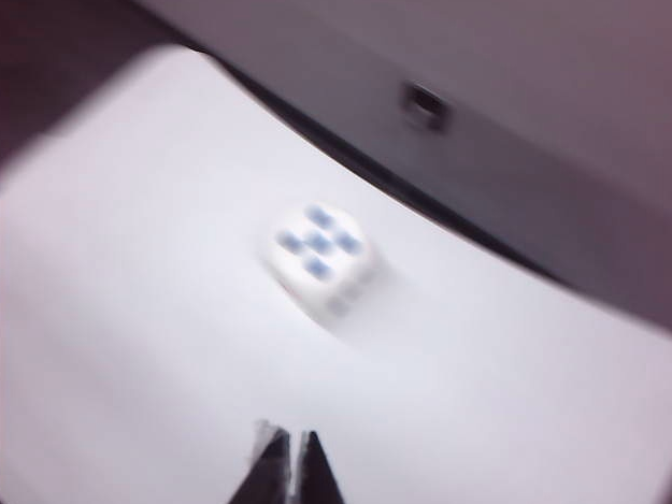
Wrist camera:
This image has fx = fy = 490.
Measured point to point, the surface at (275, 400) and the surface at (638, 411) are 32.9 cm apart.
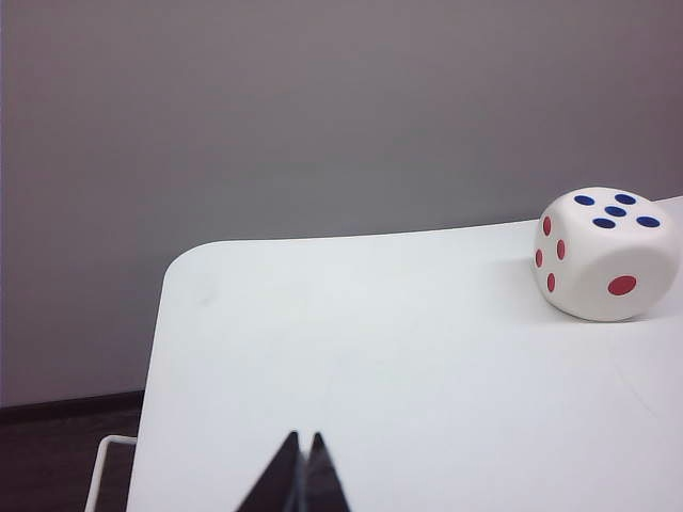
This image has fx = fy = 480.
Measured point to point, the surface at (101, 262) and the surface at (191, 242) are 16.8 cm apart.
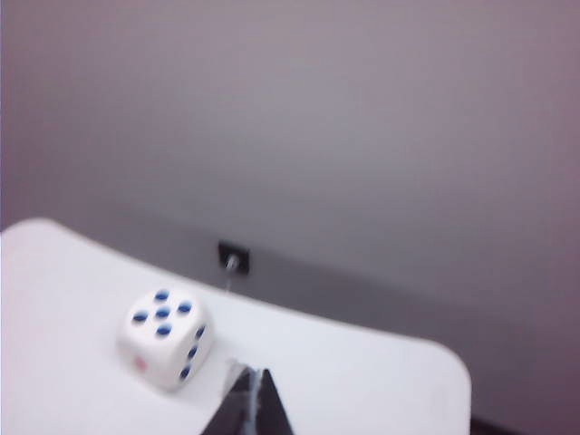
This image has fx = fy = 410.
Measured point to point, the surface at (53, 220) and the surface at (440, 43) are 126.7 cm apart.
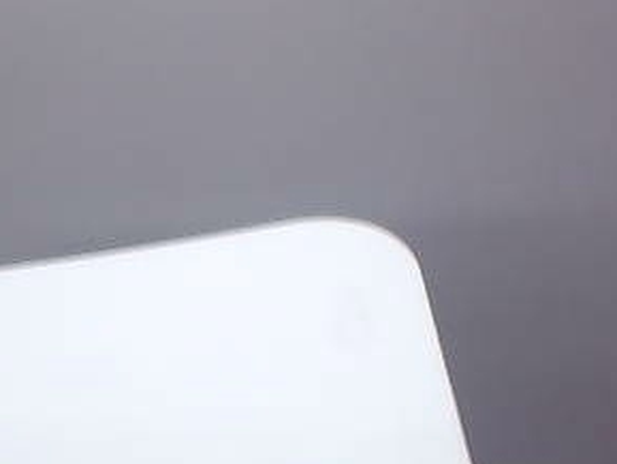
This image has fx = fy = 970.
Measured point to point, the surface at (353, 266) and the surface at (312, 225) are 4.0 cm apart.
